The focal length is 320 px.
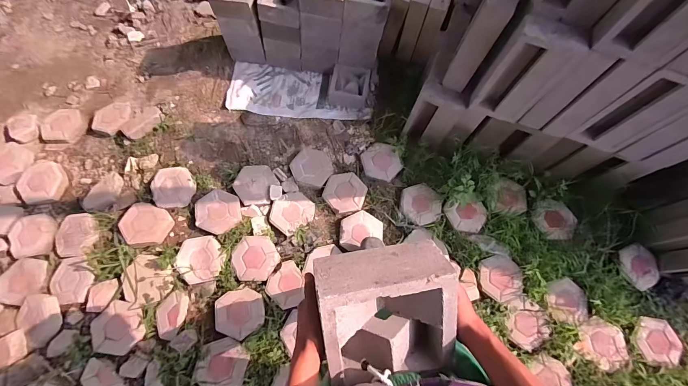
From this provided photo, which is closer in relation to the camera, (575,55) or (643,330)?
(575,55)

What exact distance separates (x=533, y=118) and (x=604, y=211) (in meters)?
0.518

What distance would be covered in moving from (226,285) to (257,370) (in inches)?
14.67

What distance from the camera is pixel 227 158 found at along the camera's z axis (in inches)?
62.68

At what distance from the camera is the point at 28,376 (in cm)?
121.8

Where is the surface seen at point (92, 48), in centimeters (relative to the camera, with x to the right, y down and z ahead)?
(-149.5, -86.2, 188.0)

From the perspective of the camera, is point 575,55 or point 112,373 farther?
point 112,373

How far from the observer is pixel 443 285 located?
0.447m

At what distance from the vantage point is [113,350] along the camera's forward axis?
4.142ft

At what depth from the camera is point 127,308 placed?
131.4 centimetres

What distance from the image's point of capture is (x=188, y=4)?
1916 millimetres

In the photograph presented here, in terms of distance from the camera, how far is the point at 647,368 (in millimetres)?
1319

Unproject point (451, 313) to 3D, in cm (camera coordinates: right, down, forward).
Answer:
(15.9, 17.8, 46.7)

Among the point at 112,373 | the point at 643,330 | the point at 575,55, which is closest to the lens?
the point at 575,55

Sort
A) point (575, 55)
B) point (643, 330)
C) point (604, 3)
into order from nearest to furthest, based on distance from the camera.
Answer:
point (604, 3), point (575, 55), point (643, 330)

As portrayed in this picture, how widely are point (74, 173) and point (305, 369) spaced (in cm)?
171.7

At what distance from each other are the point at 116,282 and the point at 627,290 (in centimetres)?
226.1

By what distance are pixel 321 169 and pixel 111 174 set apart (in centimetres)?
102.0

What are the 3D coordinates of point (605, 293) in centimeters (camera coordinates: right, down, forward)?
(116.5, 44.8, 140.8)

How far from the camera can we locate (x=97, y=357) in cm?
125.8

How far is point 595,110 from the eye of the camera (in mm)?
1129

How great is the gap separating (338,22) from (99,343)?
1.692m

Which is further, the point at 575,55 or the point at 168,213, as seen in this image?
the point at 168,213
